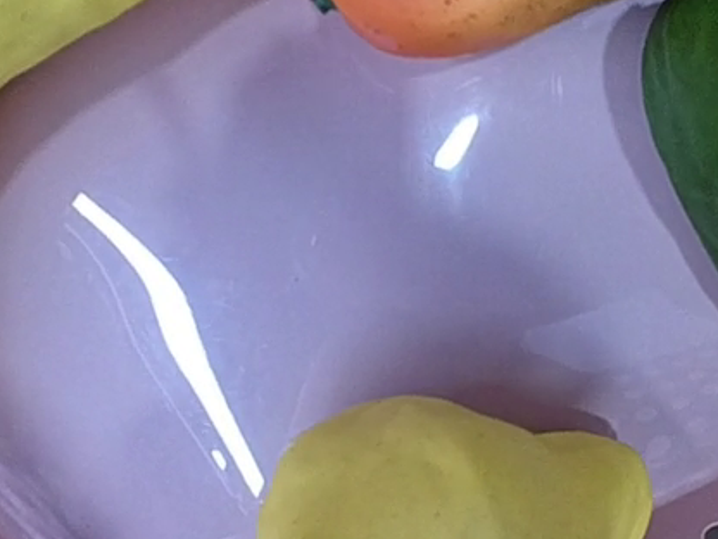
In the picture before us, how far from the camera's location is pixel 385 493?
0.084m

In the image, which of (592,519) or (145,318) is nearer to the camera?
(592,519)

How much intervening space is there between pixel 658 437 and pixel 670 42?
96 mm

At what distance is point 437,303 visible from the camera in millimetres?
125

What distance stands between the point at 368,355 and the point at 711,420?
0.091 m

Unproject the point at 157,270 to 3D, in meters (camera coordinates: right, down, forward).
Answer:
(-0.045, 0.000, 0.126)

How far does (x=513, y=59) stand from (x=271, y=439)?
0.101 meters

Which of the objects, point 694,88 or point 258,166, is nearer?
point 694,88

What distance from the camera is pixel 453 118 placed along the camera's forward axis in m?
0.118

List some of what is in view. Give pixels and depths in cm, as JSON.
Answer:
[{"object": "banana", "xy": [26, 6], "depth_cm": 6.5}, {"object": "yellow lemon", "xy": [444, 507], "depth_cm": 8.1}]

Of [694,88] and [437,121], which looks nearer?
[694,88]

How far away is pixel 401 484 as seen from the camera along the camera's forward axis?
84mm

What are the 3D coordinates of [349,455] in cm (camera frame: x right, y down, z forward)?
(-0.2, 3.0, 9.1)

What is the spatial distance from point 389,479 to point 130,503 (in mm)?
90

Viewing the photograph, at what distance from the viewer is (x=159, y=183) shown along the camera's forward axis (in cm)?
12.3

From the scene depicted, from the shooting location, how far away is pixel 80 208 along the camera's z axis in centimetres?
12.4

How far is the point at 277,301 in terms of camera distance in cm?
12.7

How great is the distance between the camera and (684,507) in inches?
5.05
